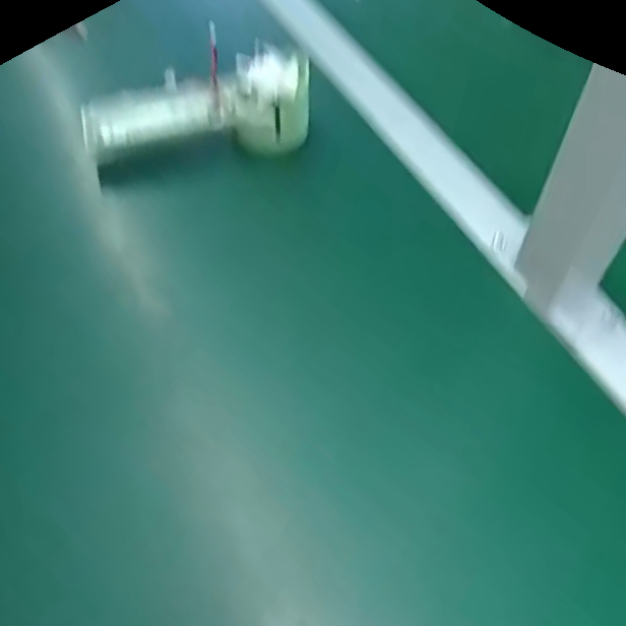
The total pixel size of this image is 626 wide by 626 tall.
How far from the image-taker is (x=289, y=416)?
2.172 ft

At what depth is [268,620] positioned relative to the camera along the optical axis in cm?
69.6

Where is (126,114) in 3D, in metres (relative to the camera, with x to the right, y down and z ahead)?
(-0.140, -0.149, 0.471)

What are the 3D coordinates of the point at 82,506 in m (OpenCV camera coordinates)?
(-0.188, 0.158, 0.513)

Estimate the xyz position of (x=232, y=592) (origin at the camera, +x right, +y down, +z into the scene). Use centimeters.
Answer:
(-8.6, 29.9, 67.0)

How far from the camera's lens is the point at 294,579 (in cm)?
70.0

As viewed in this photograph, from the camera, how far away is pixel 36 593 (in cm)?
52.9

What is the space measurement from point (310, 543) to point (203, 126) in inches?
18.60

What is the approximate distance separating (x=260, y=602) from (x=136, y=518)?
0.653 ft

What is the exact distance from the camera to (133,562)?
591mm

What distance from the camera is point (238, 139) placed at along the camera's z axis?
0.490 m

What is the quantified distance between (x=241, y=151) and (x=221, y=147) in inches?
0.75

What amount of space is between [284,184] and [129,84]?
137 mm

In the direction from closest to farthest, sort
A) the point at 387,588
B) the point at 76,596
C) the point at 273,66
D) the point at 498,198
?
the point at 273,66 < the point at 498,198 < the point at 76,596 < the point at 387,588

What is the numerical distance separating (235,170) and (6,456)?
0.862 ft

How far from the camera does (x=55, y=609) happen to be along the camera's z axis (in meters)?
0.551

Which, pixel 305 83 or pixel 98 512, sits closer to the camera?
pixel 305 83

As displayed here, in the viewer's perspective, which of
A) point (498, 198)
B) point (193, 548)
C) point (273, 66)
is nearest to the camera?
point (273, 66)

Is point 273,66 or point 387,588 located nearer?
point 273,66

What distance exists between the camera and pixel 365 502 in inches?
28.90

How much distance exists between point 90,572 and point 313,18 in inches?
22.41

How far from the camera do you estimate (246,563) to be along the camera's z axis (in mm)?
672

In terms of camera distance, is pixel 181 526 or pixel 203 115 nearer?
pixel 203 115
